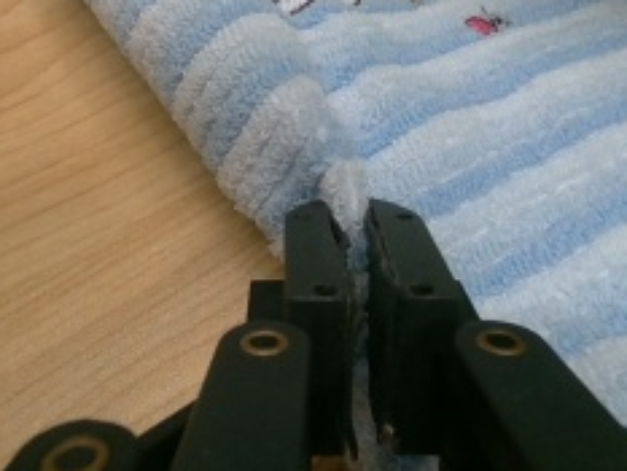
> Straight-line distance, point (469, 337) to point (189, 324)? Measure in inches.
about 2.3 inches
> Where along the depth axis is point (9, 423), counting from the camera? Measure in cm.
about 9.8 centimeters
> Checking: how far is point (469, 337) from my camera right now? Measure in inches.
about 2.8 inches
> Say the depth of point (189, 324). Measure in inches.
about 4.4 inches
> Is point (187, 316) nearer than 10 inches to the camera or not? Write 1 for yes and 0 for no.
1
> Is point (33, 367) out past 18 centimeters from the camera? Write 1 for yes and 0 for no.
0
